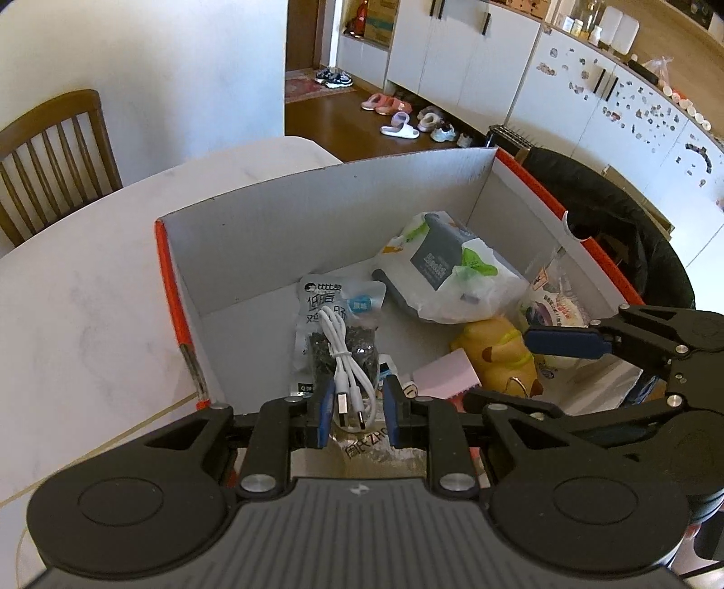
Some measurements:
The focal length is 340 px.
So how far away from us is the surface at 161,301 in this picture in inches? 10.1 inches
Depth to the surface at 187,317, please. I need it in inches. 5.9 inches
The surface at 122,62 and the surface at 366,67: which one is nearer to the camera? the surface at 122,62
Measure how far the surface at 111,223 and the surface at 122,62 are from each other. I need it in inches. 28.3 inches
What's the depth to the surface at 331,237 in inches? 10.1 inches
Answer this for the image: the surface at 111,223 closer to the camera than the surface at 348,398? no
